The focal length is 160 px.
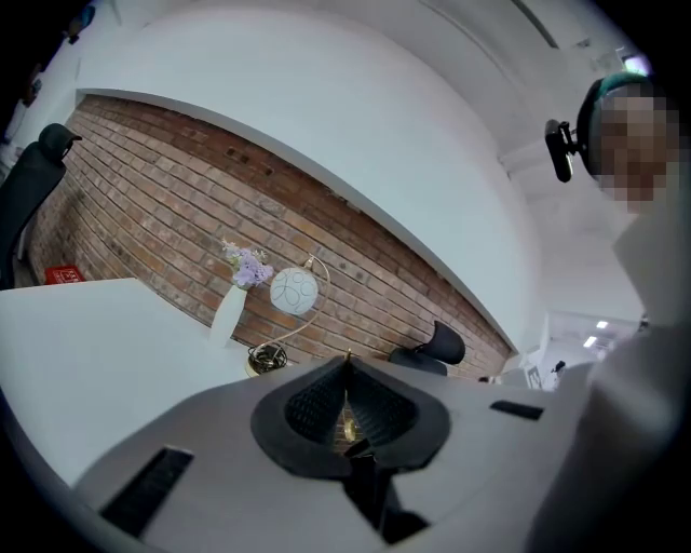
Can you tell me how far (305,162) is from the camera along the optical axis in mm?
492

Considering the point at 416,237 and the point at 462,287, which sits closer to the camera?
the point at 416,237

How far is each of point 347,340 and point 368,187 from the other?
625 millimetres

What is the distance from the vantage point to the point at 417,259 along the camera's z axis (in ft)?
2.627

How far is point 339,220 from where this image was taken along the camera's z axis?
2.137 feet

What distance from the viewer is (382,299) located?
2.431 feet

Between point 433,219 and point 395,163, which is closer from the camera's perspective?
point 395,163

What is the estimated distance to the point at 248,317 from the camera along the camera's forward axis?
54.9cm

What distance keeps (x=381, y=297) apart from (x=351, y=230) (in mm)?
330

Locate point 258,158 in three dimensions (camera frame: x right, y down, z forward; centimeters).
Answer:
(-35.0, -47.8, 52.4)

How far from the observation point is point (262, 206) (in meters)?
0.549

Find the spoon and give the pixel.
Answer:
(347,425)

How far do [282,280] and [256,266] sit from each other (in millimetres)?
110

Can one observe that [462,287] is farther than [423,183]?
Yes

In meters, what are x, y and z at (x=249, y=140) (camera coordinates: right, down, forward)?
(-0.398, -0.566, 0.502)

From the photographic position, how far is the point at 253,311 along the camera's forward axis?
21.79 inches

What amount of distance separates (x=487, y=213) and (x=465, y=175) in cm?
30.4

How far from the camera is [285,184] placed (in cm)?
57.0
